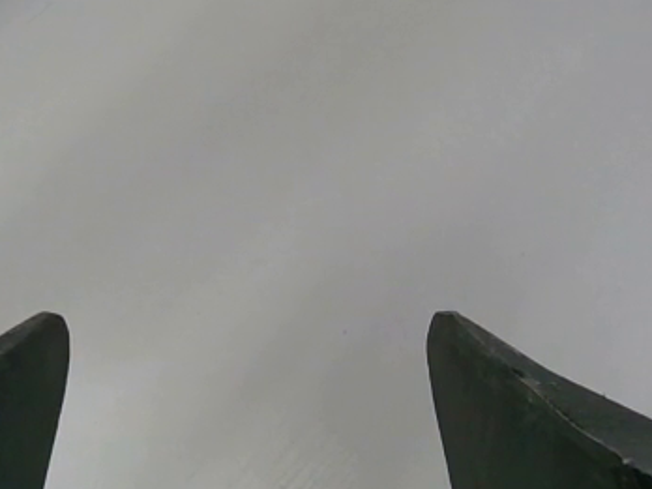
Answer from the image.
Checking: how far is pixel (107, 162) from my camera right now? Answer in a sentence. As far as I can tell, pixel (107, 162) is 48.7 centimeters from the camera.
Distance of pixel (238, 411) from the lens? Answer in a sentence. The depth at pixel (238, 411) is 40.8 centimeters.
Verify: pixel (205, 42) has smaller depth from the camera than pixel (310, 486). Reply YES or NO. NO
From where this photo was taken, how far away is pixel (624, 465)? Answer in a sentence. From the lens, pixel (624, 465) is about 7.9 centimeters away.
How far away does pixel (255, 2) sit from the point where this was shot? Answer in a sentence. The camera is separated from pixel (255, 2) by 52.9 centimeters.
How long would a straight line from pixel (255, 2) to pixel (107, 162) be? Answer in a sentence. The straight-line distance between pixel (255, 2) and pixel (107, 162) is 16.0 centimeters.
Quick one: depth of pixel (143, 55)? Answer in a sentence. The camera is separated from pixel (143, 55) by 52.2 centimeters.
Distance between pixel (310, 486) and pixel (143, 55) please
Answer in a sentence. The estimated distance from pixel (143, 55) to pixel (310, 486) is 32.1 centimeters.
